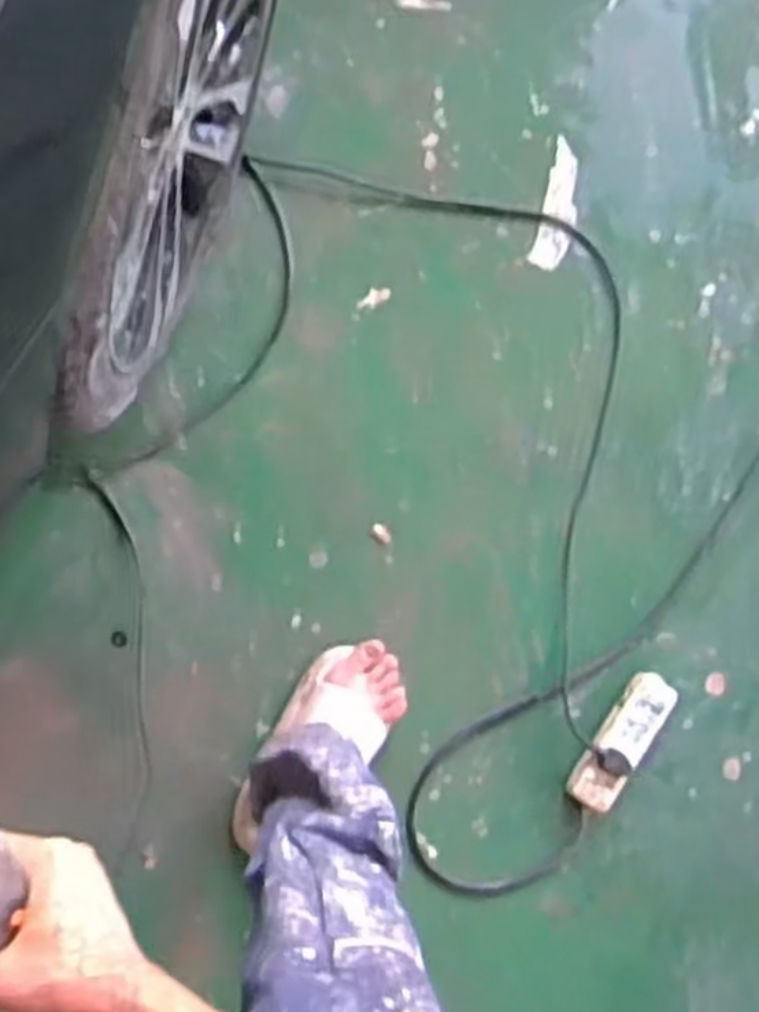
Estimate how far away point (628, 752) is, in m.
1.295
